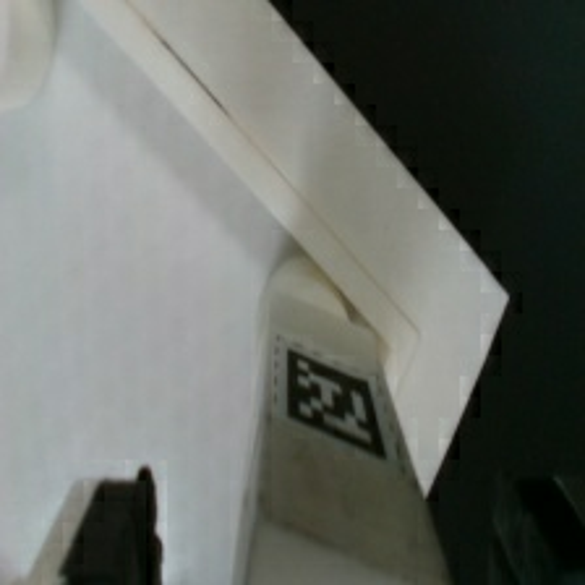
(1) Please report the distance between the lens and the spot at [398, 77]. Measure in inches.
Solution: It's 5.6in away.
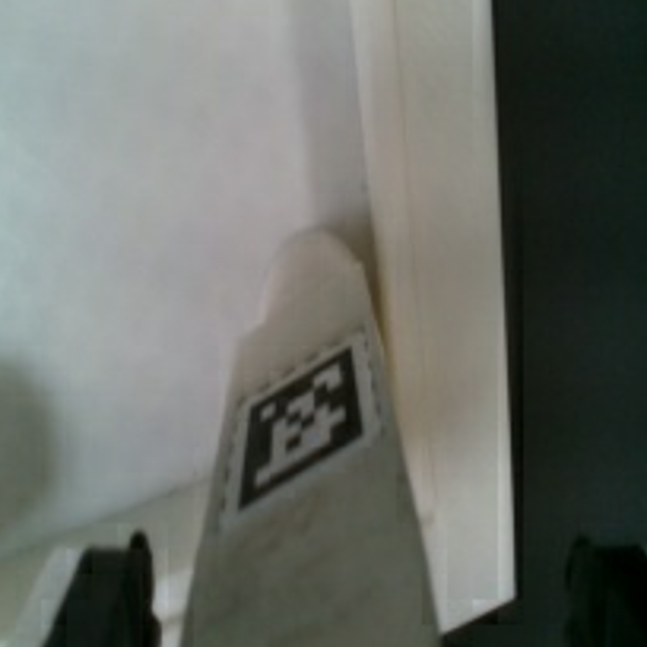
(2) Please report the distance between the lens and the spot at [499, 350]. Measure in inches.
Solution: It's 4.7in away.
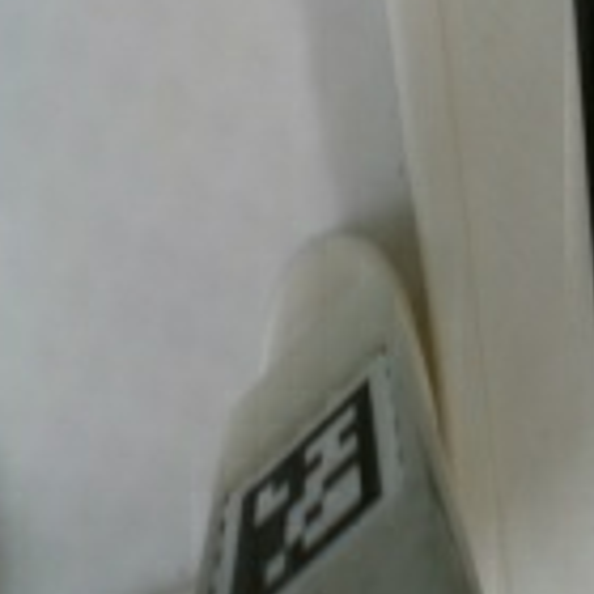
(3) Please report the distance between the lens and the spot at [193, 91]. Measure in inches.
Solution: It's 5.1in away.
